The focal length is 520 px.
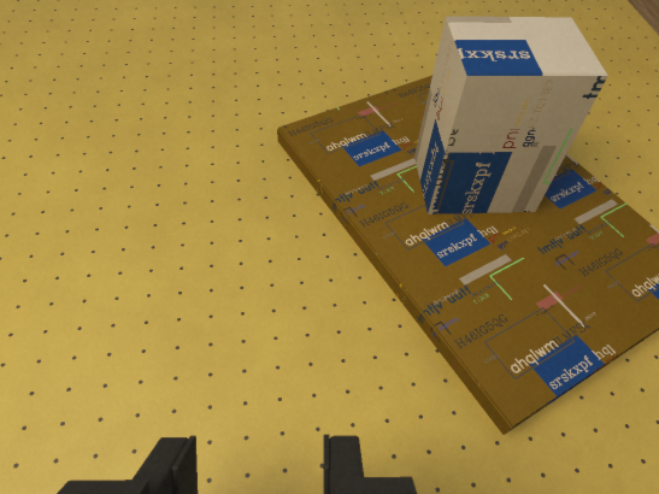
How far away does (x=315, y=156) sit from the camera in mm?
314

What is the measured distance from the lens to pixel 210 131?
34.1cm

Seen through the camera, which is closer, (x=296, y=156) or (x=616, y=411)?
(x=616, y=411)

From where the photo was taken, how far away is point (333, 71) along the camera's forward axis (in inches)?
15.21

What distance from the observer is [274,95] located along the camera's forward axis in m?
0.366

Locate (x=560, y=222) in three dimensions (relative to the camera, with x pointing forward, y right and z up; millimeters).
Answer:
(288, 130, 14)

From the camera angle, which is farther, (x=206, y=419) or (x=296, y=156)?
(x=296, y=156)

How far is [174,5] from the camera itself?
0.434m

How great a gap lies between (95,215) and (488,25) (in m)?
0.228

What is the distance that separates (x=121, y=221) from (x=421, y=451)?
0.658 ft

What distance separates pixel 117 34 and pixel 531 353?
1.224 ft

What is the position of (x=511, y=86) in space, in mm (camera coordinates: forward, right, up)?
(223, 79, 69)

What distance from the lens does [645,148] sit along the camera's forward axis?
13.64 inches

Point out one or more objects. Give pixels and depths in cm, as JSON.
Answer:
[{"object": "book", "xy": [500, 269], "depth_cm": 26.7}, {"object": "box", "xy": [502, 111], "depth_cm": 23.4}]

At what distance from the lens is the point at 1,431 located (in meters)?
0.220

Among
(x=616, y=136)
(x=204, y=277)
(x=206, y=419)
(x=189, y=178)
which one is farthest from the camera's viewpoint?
(x=616, y=136)

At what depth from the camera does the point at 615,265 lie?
27.1 centimetres

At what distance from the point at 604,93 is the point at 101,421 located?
1.285ft
